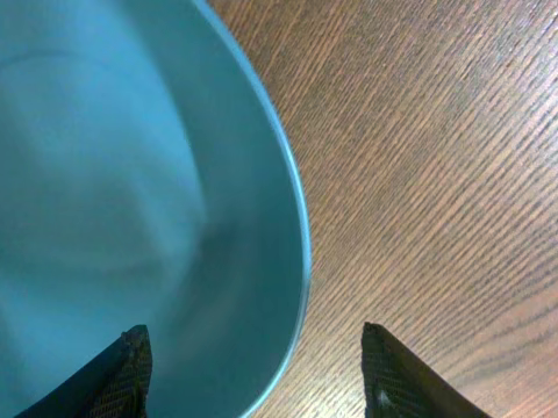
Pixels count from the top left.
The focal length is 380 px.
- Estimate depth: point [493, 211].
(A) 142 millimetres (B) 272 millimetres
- A
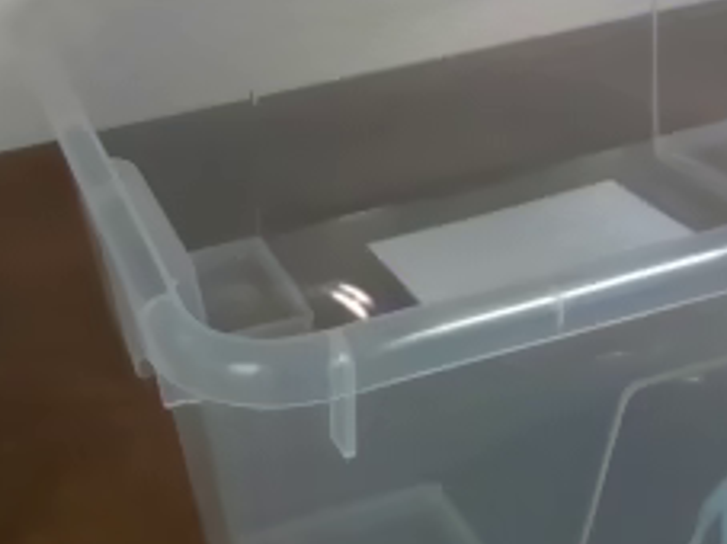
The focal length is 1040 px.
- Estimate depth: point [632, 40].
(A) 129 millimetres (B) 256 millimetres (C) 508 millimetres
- C
